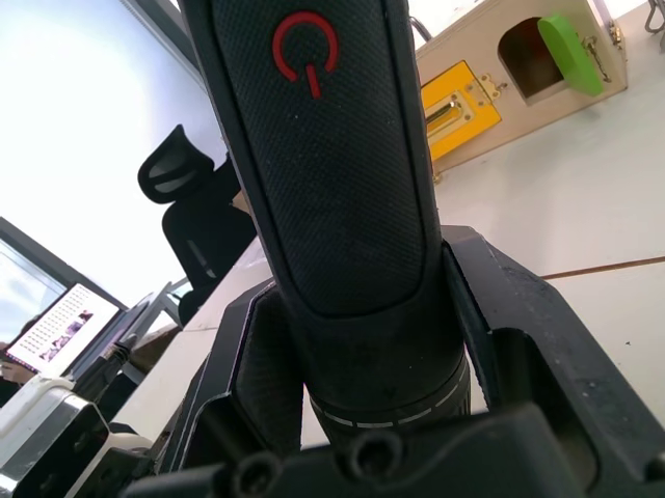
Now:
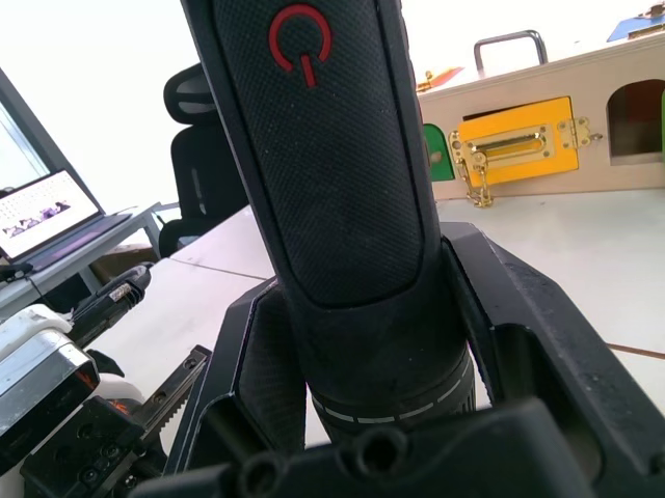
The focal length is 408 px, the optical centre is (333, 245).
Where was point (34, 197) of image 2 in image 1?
[59, 317]
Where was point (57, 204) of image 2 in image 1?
[81, 316]
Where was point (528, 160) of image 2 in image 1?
[454, 128]
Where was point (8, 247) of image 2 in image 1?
[50, 371]
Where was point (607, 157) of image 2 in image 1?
[521, 100]
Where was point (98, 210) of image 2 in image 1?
[118, 308]
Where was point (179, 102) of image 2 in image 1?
[155, 185]
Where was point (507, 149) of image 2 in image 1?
[432, 126]
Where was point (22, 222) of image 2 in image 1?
[54, 343]
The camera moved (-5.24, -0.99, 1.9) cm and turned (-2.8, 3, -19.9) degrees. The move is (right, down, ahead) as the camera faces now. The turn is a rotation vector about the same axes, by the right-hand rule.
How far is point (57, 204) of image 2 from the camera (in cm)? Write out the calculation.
In image 1: (81, 316)
Lens distortion: small
With the camera's turn undone = (81, 316) rotated by (2.8, -3, 19.9) degrees = (45, 202)
Parallax in x = 45 - 57 = -12 px
Pixels from centre = 45 - 333 = -288 px
Depth = (focal length * move right - pixels from centre * move ahead) / parallax = (408 * (-5.24) - (-288) * 1.9) / (-12) = (-2137.92 - (-547.2)) / (-12) = -1590.72 / (-12) = 132.6 cm
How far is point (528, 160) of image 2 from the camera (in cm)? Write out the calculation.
In image 1: (454, 128)
Lens distortion: small
With the camera's turn undone = (454, 128) rotated by (2.8, -3, 19.9) degrees = (469, 153)
Parallax in x = 469 - 528 = -59 px
Pixels from centre = 469 - 333 = 136 px
Depth = (focal length * move right - pixels from centre * move ahead) / parallax = (408 * (-5.24) - 136 * 1.9) / (-59) = (-2137.92 - 258.4) / (-59) = -2396.32 / (-59) = 40.6 cm
